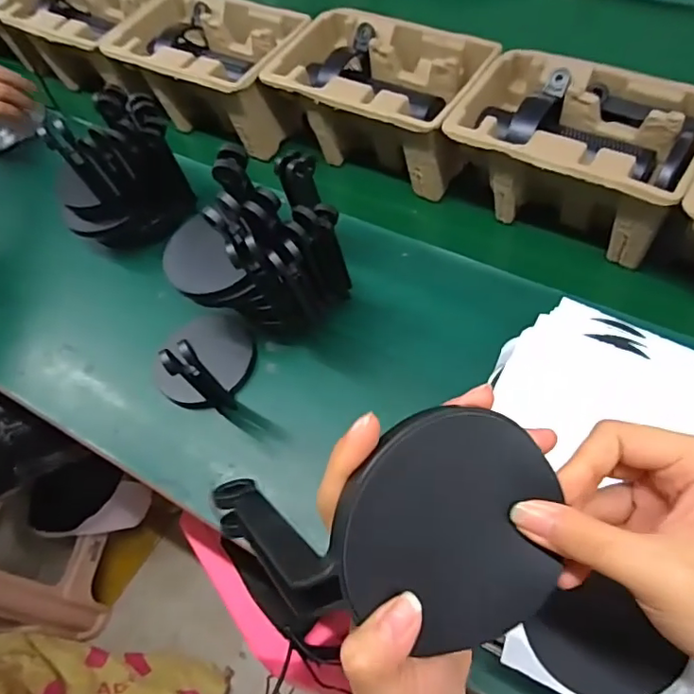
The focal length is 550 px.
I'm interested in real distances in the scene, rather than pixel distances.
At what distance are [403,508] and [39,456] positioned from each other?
78.8 cm

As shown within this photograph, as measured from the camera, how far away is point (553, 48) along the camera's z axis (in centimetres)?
106.9

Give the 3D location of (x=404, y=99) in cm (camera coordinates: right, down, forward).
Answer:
(6.0, -24.3, 56.1)

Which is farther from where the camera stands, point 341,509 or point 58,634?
point 58,634

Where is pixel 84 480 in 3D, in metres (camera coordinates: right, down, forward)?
(-0.463, 0.243, 1.031)

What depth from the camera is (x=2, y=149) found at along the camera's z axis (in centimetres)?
84.0

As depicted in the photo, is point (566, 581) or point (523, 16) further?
point (523, 16)

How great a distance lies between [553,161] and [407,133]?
0.501 feet

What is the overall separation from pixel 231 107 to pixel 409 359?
1.179 feet

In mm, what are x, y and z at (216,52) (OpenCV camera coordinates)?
(-157, -366, 739)

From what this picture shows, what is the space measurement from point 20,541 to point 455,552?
1.335 m

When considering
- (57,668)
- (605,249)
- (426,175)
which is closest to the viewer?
(605,249)

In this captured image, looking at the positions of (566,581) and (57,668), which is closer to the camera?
(566,581)

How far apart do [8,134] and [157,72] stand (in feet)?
0.962

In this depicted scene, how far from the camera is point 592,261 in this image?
0.553 meters

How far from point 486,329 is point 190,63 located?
0.440 m

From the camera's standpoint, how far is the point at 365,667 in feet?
0.613

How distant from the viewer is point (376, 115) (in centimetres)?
55.6

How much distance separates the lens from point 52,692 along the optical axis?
91.5cm

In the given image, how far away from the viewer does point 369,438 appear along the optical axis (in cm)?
19.9

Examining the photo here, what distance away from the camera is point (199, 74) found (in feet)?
2.106

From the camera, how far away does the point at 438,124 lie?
532 mm

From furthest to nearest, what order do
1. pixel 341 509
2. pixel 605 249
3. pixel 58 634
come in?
pixel 58 634 > pixel 605 249 > pixel 341 509
